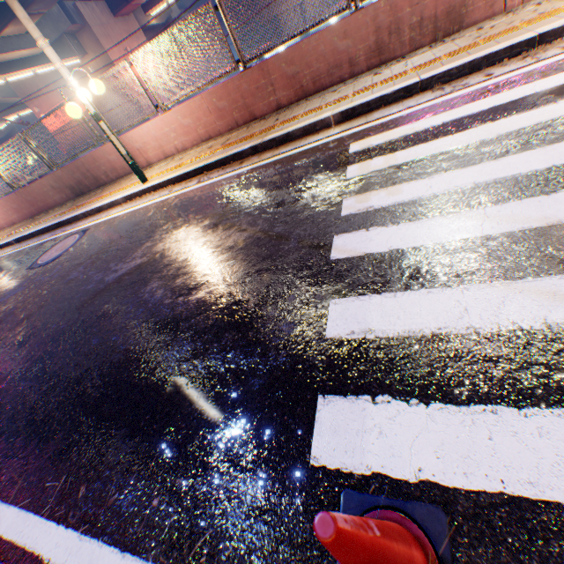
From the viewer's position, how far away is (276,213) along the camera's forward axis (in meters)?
3.46

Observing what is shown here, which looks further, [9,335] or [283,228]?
[9,335]

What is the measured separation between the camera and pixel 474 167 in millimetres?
2525

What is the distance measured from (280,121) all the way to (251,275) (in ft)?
15.6

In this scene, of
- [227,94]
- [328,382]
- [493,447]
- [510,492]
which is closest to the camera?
[510,492]

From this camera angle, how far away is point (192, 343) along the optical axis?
2355 mm

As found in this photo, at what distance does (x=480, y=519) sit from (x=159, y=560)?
142cm

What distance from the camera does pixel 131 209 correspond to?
21.9 feet

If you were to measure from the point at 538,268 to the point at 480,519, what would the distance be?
1339 mm

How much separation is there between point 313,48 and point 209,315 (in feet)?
20.2

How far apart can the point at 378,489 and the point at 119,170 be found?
10.5 meters

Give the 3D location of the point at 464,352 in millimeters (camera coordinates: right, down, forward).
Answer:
(940, 365, 1450)

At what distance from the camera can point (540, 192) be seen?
2.01 m

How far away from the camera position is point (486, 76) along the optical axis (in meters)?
3.86

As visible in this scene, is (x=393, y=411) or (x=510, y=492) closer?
(x=510, y=492)

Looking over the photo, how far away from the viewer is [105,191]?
8852 mm

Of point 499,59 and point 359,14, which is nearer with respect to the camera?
point 499,59

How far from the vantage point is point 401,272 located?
2.00 metres

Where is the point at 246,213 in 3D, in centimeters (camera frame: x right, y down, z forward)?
(-48, -92, 382)

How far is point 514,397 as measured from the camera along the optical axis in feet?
4.06

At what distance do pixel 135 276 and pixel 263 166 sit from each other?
9.21 ft

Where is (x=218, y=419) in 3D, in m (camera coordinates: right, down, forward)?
(-0.39, 0.85, 1.74)

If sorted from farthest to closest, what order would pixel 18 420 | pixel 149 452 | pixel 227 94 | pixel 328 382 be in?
pixel 227 94 > pixel 18 420 > pixel 149 452 > pixel 328 382
